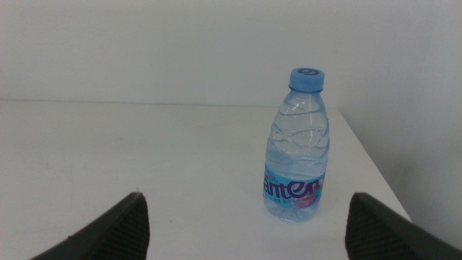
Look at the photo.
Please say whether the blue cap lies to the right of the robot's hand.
yes
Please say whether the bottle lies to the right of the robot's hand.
yes
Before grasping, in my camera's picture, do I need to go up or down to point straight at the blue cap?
up
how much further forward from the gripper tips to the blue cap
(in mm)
200 mm
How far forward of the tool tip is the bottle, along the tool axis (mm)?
201 mm
